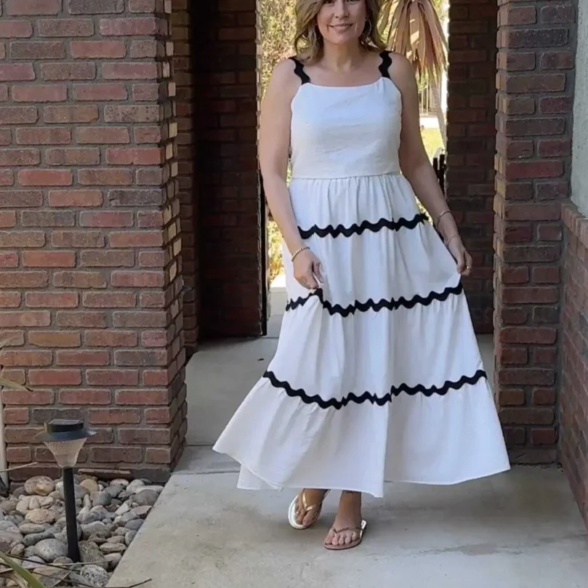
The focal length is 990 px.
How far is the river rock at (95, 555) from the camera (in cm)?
330.3
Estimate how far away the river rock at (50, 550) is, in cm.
327.7
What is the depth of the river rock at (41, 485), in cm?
388.7
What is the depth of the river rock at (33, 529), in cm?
346.7
